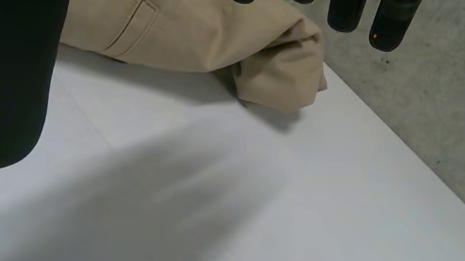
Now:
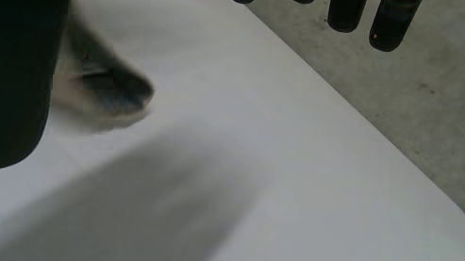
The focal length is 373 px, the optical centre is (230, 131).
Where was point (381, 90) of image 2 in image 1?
[444, 136]
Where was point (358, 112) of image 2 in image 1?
[418, 157]
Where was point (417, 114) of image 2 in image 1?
out of view
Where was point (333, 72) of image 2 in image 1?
[393, 114]
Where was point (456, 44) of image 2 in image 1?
out of view
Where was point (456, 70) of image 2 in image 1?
out of view
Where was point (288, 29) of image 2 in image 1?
[347, 68]
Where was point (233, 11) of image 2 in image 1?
hidden
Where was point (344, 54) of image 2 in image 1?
[406, 96]
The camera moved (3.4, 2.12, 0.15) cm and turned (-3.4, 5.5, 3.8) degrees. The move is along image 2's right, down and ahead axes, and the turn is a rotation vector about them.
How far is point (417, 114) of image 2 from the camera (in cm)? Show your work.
In image 1: out of view, so can't triangulate
Depth: about 64.4 cm
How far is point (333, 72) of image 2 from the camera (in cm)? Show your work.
In image 1: (393, 114)
Lens distortion: small
With the camera's turn undone = (393, 114) rotated by (3.4, -5.5, -3.8) degrees = (351, 83)
Disparity in x = 351 - 333 = 18 px
Pixels from centre = 351 - 230 = 121 px
Depth = (focal length * move right - pixels from centre * move ahead) / disparity = (373 * 3.4 - 121 * 0.15) / 18 = (1268.2 - 18.15) / 18 = 1250.05 / 18 = 69.4 cm
